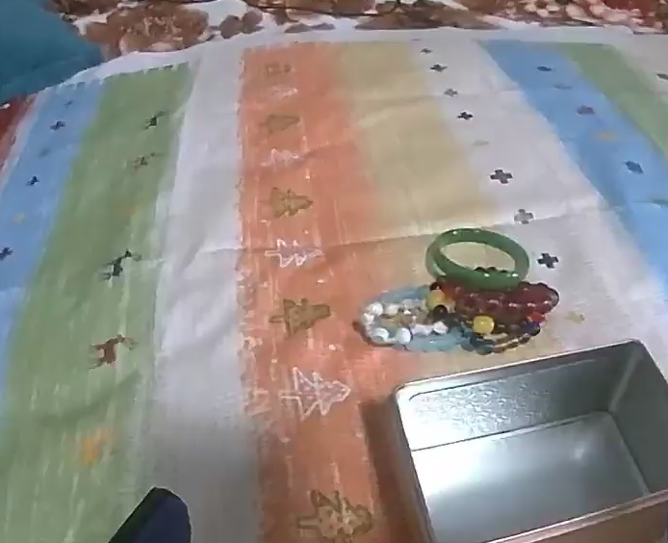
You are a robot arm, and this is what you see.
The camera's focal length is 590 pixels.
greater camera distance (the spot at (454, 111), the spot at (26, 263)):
the spot at (454, 111)
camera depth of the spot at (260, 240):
459 mm
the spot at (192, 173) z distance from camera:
537 mm
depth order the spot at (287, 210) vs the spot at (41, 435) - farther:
the spot at (287, 210)
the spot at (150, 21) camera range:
836 mm
